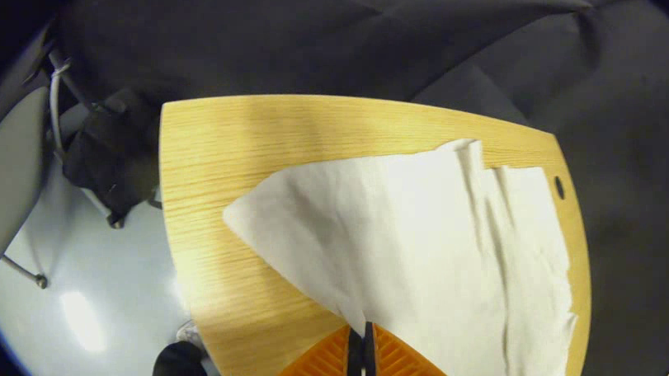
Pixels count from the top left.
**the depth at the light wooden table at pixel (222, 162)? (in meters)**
~0.161 m

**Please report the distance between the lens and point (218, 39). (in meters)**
~0.422 m

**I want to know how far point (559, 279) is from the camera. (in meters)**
~0.277 m

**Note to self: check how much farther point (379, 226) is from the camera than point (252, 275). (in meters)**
~0.038 m

